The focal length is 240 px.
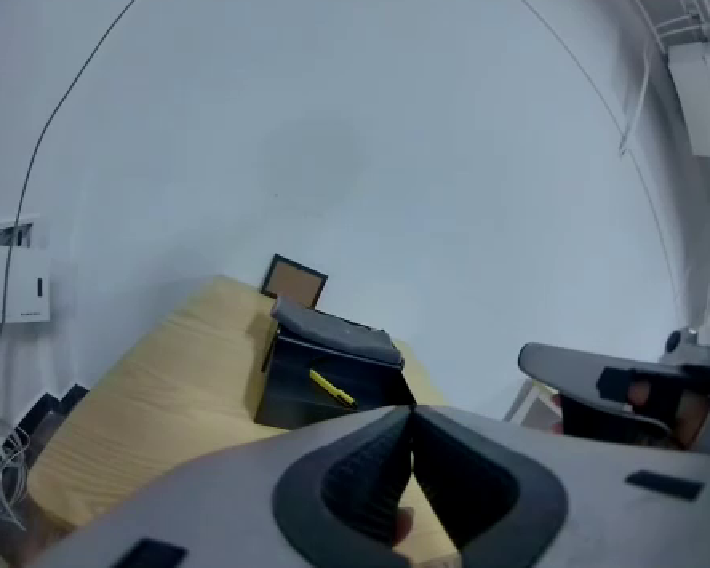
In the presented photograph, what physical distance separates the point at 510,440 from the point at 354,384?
393mm

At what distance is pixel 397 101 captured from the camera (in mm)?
564

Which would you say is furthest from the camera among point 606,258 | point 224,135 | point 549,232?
point 606,258

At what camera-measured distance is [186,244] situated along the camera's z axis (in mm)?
590

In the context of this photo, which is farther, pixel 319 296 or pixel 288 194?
pixel 319 296

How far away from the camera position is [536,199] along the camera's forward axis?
2.303ft

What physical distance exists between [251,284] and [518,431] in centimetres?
67.2

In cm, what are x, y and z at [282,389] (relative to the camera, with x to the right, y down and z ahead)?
(-11.5, 16.0, 35.7)

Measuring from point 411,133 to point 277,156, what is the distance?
363 mm

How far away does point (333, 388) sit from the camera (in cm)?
38.4

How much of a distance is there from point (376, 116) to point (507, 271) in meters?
0.678

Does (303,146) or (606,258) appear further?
(606,258)

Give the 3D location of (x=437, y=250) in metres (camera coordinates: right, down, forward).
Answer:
(0.248, -0.104, 0.700)

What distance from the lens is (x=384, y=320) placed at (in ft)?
2.416

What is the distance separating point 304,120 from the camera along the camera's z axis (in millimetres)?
552

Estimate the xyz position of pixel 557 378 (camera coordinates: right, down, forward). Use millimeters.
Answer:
(124, 61, 112)

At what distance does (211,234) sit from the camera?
1.954ft

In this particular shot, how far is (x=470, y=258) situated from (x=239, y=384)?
0.712 m

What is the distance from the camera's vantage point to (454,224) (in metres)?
0.684

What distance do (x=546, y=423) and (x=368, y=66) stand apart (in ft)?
5.403

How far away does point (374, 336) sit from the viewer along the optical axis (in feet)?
1.601

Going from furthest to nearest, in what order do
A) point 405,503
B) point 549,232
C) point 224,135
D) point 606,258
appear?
point 606,258, point 549,232, point 224,135, point 405,503

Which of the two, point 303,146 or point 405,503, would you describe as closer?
point 405,503
